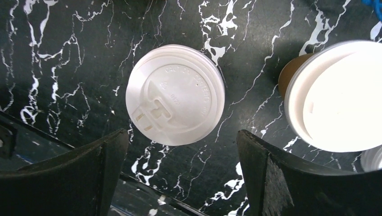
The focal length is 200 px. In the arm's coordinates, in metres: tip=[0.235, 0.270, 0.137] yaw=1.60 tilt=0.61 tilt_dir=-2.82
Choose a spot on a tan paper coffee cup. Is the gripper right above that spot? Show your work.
Tan paper coffee cup: pixel (175, 94)
Where the gripper would land: (186, 123)
Gap right in the picture ≈ -0.009 m
Gap up in the picture ≈ 0.025 m
Picture right, in the arm's axes = (cos(yaw), sin(yaw)) = (cos(1.60), sin(1.60)) = (-0.029, 1.000)
Picture up, in the arm's axes = (-sin(yaw), cos(yaw)) = (-1.000, -0.029)
Move = gap right × picture right + gap up × picture up = -0.009 × (-0.029, 1.000) + 0.025 × (-1.000, -0.029) = (-0.025, -0.010) m
Goal = tip + move = (0.235, 0.270) + (-0.025, -0.010) = (0.210, 0.260) m
Length of the move = √((-0.025)² + (-0.010)²) = 0.027 m
Lined up (within 0.02 m)? 0.027 ≥ 0.02, so no
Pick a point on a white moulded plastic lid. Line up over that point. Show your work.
White moulded plastic lid: pixel (189, 76)
Where the gripper would land: (186, 123)
Gap right in the picture ≈ 0.002 m
Gap up in the picture ≈ 0.040 m
Picture right, in the arm's axes = (cos(yaw), sin(yaw)) = (cos(1.60), sin(1.60)) = (-0.029, 1.000)
Picture up, in the arm's axes = (-sin(yaw), cos(yaw)) = (-1.000, -0.029)
Move = gap right × picture right + gap up × picture up = 0.002 × (-0.029, 1.000) + 0.040 × (-1.000, -0.029) = (-0.040, 0.001) m
Goal = tip + move = (0.235, 0.270) + (-0.040, 0.001) = (0.195, 0.271) m
Length of the move = √((-0.040)² + 0.001²) = 0.040 m
Lined up before the move (within 0.02 m)? 0.040 ≥ 0.02, so no
